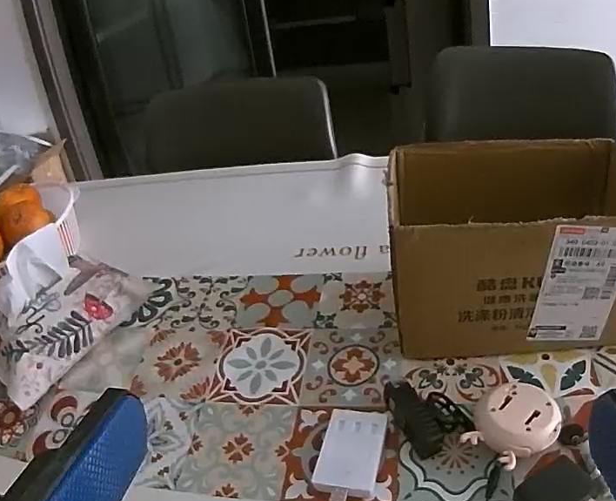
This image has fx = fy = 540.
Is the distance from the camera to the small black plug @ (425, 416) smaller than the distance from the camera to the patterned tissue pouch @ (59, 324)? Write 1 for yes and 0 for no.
1
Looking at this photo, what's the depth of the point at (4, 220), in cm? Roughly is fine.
66 cm
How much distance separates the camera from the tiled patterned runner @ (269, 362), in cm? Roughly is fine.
53 cm
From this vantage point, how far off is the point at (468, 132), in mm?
963 mm
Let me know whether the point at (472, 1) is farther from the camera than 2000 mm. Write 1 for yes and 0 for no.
0
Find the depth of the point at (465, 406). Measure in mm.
443 mm
